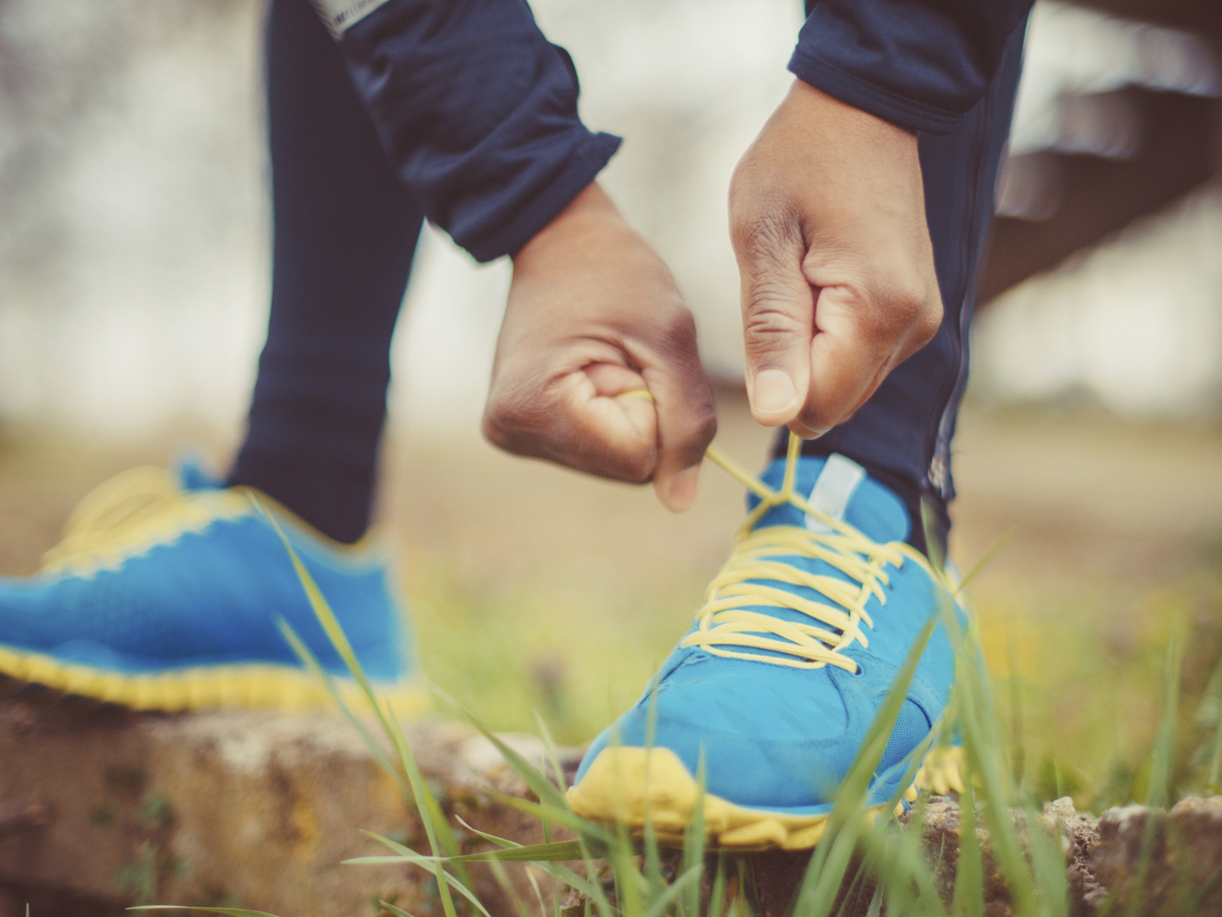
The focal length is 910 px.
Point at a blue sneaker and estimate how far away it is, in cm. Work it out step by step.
Position in the image: (781, 670)
Opposite edges: (667, 839), (899, 497)
Size in the image = sqrt((899 - 667)^2 + (839 - 497)^2) = 413 px
Physical size: about 16.5 cm
Distance = focal length * physical size / size in the image = 910 * 16.5 / 413 = 36.4 cm
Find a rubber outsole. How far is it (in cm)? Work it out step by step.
Position in the image: (678, 803)
Opposite edges: (574, 786), (901, 811)
Size in the image = sqrt((901 - 574)^2 + (811 - 786)^2) = 328 px
Physical size: about 10.8 cm
Distance = focal length * physical size / size in the image = 910 * 10.8 / 328 = 30.0 cm
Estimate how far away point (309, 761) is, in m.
0.48
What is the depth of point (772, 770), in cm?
31.5
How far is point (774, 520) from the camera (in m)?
0.45
